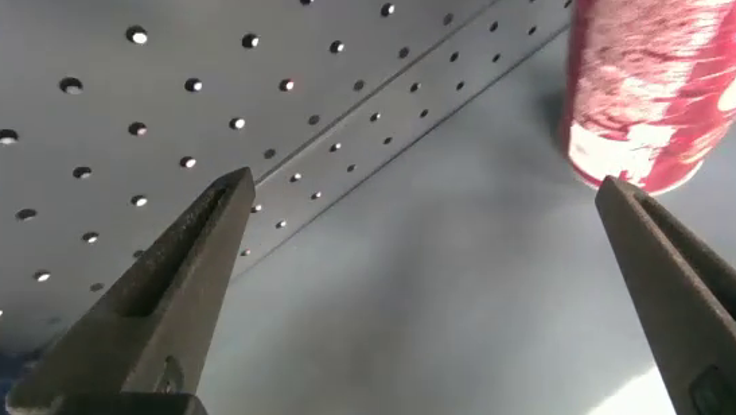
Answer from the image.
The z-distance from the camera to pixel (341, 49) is 181 mm.
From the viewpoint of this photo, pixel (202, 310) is 97 mm away.
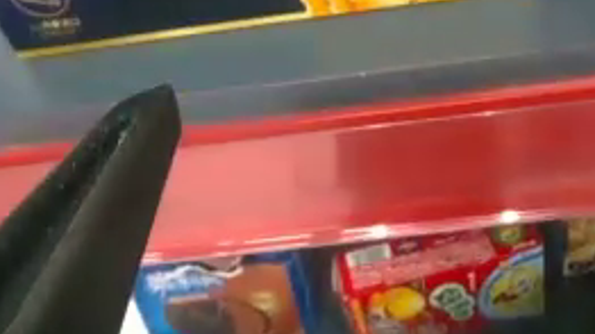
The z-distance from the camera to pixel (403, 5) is 222 mm.
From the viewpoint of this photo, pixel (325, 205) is 218 mm away.
